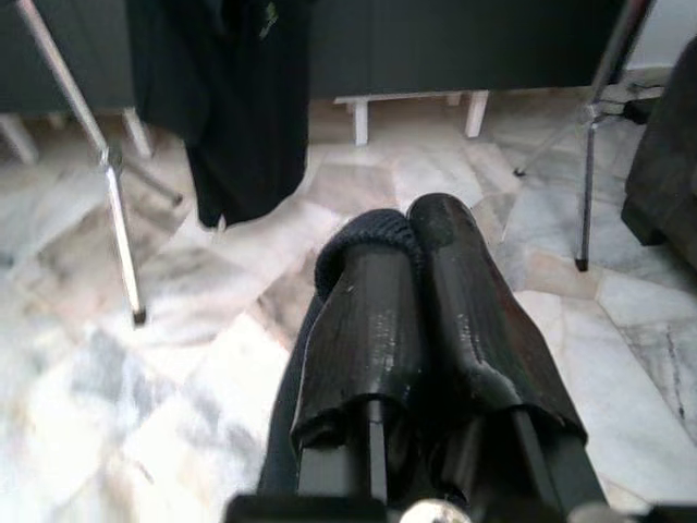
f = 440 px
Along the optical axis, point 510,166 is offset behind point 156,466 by 632 mm.
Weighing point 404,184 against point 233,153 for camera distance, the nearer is point 233,153.
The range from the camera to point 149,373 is 919 mm.
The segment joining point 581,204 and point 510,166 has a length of 388 mm.
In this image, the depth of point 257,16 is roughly 796 mm.
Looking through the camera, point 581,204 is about 1076 mm away.
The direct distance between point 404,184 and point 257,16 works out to 698 mm.
